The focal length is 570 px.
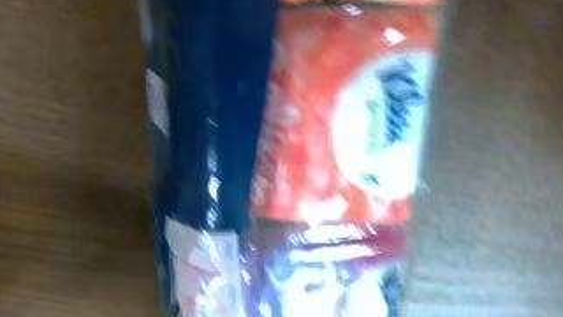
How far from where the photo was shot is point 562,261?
0.805 ft

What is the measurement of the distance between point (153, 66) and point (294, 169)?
43mm

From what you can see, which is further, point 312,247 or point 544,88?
point 544,88

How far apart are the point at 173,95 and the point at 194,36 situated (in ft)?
0.05

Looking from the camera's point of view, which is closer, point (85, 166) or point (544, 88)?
point (85, 166)

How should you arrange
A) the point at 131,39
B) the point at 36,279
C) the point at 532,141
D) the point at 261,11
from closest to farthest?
1. the point at 261,11
2. the point at 131,39
3. the point at 36,279
4. the point at 532,141

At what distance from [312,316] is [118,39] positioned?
0.10 meters

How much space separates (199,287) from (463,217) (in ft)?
0.40

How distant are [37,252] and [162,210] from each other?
75mm

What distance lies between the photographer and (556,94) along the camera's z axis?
8.46 inches

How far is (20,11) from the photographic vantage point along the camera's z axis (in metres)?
0.17

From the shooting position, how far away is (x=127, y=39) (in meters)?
0.18

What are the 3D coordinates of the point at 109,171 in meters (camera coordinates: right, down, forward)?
(-0.059, 0.004, 0.190)

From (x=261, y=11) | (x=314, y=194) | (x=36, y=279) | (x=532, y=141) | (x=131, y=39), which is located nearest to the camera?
(x=261, y=11)

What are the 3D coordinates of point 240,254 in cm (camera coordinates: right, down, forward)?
(-1.1, 2.4, 14.2)

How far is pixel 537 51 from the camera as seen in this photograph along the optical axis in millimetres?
207

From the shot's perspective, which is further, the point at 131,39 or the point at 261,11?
the point at 131,39

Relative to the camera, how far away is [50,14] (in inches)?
6.60

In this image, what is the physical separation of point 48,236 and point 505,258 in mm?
177

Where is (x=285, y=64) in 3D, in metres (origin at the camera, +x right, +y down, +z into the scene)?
(0.001, -0.021, 0.129)

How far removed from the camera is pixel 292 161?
13.8cm

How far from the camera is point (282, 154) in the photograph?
0.450 feet

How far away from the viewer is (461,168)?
219mm
